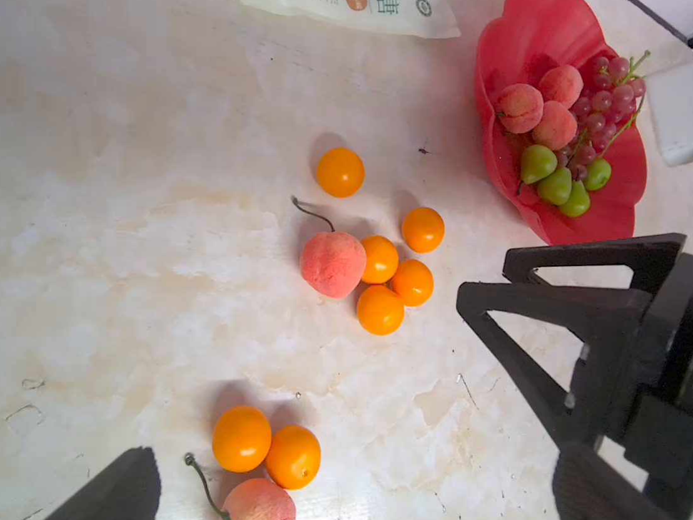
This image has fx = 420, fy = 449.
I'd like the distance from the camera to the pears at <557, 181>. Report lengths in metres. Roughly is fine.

0.40 metres

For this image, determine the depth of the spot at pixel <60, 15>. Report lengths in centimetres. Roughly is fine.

23 centimetres

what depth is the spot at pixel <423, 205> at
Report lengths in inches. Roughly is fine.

14 inches

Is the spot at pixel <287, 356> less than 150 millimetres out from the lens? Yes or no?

no

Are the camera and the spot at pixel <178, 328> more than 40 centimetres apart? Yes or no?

no

